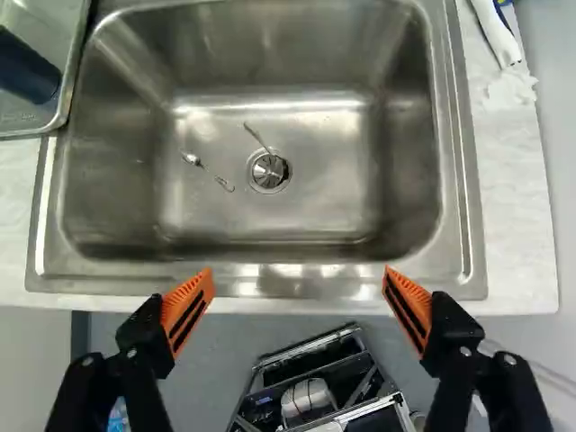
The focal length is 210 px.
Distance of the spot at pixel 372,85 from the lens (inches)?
18.1 inches

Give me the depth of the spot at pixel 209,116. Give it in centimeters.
52.9 centimeters

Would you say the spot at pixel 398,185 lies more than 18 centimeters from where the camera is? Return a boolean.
True

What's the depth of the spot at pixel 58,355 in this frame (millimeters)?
1076 millimeters

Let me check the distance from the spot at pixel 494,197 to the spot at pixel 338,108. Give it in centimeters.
37.4 centimeters

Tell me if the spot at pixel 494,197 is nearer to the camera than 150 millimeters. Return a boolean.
False

